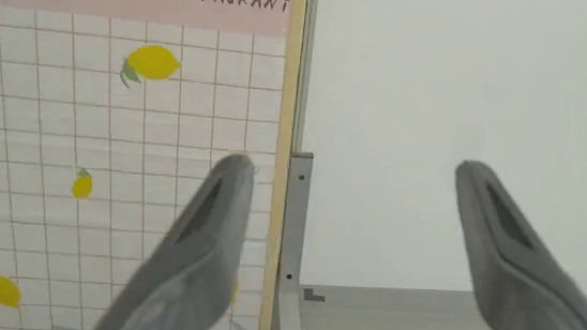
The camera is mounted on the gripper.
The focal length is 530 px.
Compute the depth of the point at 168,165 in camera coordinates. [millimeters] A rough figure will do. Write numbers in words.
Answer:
Eight hundred twenty-three millimetres
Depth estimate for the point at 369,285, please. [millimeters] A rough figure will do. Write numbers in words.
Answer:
One thousand one hundred thirty-five millimetres
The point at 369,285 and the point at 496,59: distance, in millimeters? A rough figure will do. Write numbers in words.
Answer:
Five hundred thirty-five millimetres
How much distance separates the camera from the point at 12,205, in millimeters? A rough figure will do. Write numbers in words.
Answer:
Eight hundred forty-eight millimetres
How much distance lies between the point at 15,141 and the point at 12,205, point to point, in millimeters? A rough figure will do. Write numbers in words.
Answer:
One hundred five millimetres
